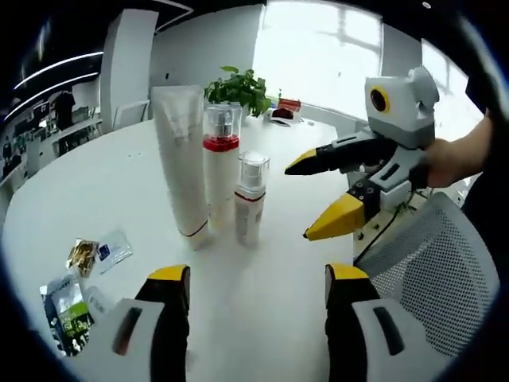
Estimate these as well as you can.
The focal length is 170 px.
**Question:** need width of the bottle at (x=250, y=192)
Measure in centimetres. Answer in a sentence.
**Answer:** The real width of the bottle at (x=250, y=192) is roughly 3.1 cm.

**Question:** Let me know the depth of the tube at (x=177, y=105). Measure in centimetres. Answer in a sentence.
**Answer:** The range from the camera to the tube at (x=177, y=105) is 11.1 cm.

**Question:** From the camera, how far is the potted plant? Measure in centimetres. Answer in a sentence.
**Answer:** The estimated depth of the potted plant from the camera is 76.1 cm.

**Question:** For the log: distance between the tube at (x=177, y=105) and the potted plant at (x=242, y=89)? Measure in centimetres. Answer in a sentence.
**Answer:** Between the tube at (x=177, y=105) and the potted plant at (x=242, y=89), the distance is 79.5 cm.

